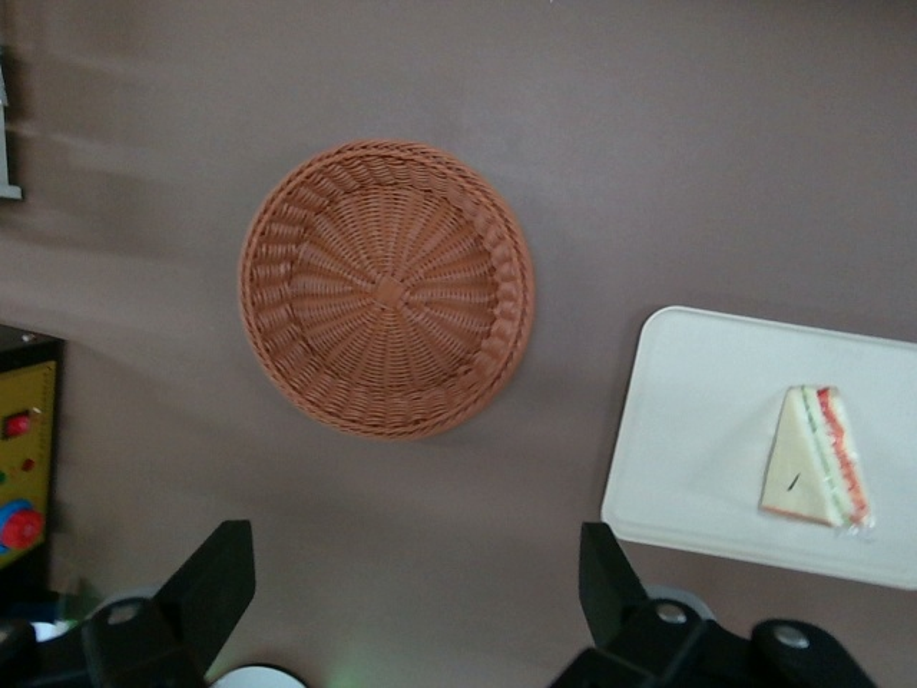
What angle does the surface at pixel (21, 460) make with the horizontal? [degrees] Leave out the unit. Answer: 90
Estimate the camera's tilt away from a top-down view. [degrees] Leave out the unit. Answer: 11
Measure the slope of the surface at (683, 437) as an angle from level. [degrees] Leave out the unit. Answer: 1
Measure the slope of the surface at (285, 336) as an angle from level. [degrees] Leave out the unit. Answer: 51
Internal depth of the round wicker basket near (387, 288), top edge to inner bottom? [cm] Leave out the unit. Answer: 5
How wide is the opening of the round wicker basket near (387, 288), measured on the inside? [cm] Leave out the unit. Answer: 27
